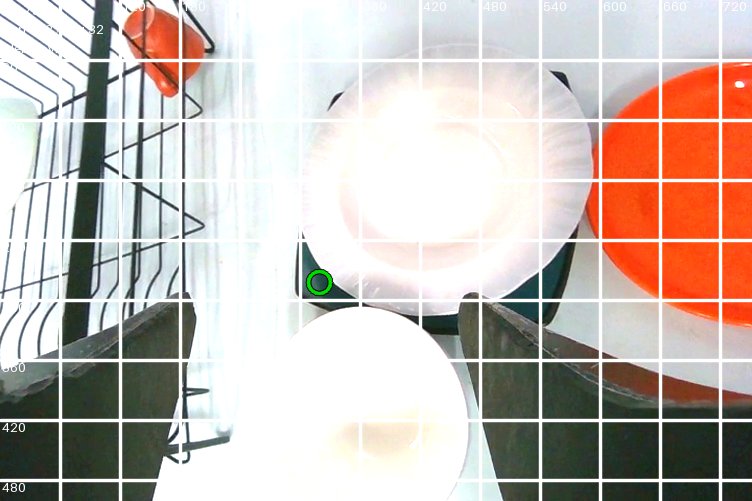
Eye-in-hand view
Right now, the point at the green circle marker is 16.4 cm from the gripper tips.
